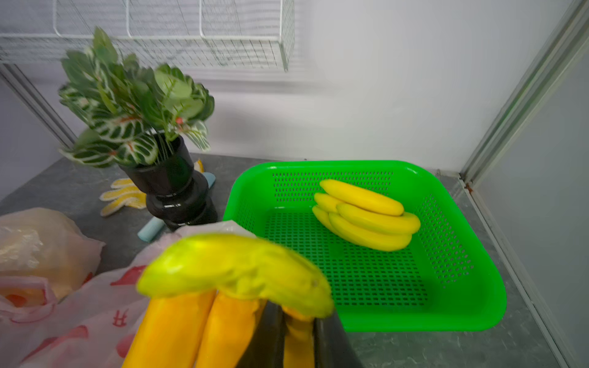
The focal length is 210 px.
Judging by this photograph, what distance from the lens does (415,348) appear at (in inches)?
11.53

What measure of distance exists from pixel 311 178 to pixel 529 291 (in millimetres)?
416

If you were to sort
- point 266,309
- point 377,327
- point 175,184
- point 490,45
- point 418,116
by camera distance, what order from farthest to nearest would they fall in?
point 418,116, point 490,45, point 175,184, point 377,327, point 266,309

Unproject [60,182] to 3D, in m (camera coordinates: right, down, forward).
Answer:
(-0.610, 0.008, 0.532)

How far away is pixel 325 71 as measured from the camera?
430 millimetres

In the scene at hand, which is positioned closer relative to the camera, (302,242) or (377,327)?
(377,327)

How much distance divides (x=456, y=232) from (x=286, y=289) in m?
0.347

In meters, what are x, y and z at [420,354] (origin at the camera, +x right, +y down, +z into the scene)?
(0.173, 0.230, 0.288)

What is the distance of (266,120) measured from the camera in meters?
0.530

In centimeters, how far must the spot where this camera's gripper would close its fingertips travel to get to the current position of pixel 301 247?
30.7

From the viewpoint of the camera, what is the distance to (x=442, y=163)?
52.5cm

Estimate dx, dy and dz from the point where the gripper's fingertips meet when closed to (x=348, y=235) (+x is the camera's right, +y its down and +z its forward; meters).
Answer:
(0.087, 0.039, 0.253)

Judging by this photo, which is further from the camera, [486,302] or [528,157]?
[528,157]

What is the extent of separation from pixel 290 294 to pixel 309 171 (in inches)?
13.44

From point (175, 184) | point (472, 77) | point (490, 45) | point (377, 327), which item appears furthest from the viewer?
point (472, 77)

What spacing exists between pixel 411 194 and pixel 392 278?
0.506ft

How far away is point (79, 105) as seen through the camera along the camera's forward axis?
0.229 metres

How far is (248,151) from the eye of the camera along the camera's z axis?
59.6cm

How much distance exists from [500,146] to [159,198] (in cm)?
70.9

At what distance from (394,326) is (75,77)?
1.488 feet

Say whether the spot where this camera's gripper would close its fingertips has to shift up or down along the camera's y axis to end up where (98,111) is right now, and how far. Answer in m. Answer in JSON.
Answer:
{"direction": "up", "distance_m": 0.119}

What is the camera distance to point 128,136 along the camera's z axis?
0.776 feet

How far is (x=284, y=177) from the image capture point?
41.9 cm

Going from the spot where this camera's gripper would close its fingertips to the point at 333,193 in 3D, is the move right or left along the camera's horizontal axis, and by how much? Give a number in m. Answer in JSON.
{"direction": "right", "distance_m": 0.071}

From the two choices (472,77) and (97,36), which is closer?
(97,36)

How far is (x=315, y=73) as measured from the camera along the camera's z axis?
43.6 cm

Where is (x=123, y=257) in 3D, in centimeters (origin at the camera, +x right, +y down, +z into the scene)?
(-32.7, 13.9, 38.9)
